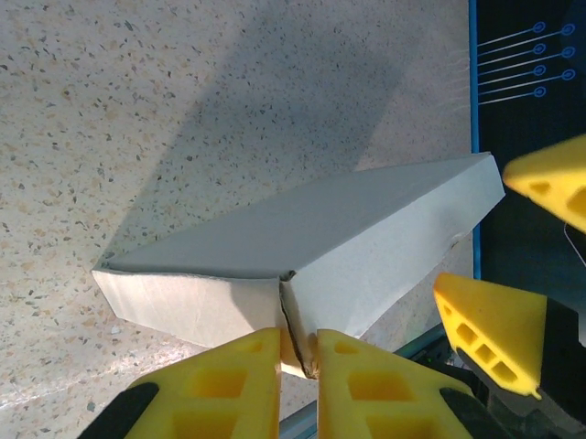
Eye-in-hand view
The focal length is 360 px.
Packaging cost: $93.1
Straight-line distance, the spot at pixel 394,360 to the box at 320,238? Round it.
The estimated distance from the box at 320,238 to the spot at pixel 394,360 is 0.05 m.
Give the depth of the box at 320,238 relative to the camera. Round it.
In this image, the depth of the box at 320,238 is roughly 0.11 m.
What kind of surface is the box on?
A pale speckled surface, like terrazzo
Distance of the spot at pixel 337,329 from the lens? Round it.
The depth of the spot at pixel 337,329 is 0.10 m.
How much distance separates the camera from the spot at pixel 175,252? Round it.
From the lens, the spot at pixel 175,252 is about 0.15 m away.
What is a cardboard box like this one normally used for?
It is used for packing, storing or shipping things.
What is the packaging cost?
$93.1
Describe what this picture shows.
A plain white cardboard box sits on a speckled surface, with yellow gripper fingers at the bottom and right of the view and a dark area with a blue edge at the right.
